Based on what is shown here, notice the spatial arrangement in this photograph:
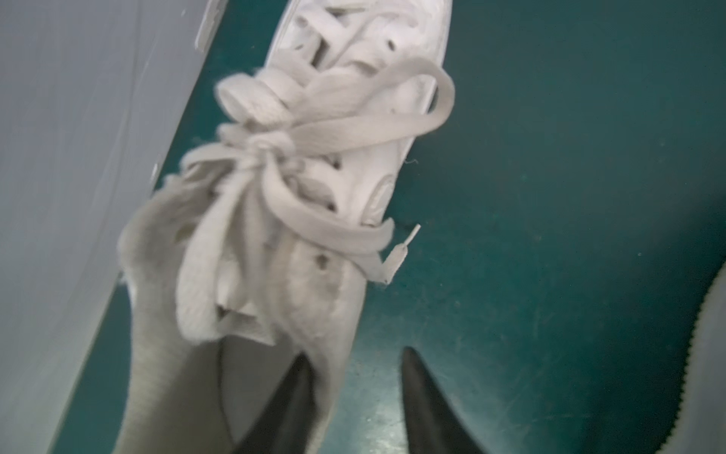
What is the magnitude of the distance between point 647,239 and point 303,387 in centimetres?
19.1

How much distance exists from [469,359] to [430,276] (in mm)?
52

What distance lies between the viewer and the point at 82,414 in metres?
0.20

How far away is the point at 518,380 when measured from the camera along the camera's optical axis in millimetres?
151

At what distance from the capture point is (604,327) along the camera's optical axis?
144 mm

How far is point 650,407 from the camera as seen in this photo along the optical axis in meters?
0.14

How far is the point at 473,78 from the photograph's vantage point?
15.3 centimetres

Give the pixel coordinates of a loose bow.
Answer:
[274, 149]

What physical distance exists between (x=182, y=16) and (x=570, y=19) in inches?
9.94

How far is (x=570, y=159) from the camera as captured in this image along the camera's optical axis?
14.5cm

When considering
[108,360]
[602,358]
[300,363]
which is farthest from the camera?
[108,360]

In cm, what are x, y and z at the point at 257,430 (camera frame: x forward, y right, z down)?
(6.3, -2.5, 4.8)

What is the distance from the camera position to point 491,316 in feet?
0.50

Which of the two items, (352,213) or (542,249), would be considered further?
(542,249)

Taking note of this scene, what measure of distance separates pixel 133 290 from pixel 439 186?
14.8 centimetres

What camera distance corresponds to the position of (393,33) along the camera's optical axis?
116mm

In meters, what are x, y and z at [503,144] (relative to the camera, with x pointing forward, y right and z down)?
(0.151, 0.085, -0.043)

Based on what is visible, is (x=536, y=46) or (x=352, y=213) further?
(x=536, y=46)
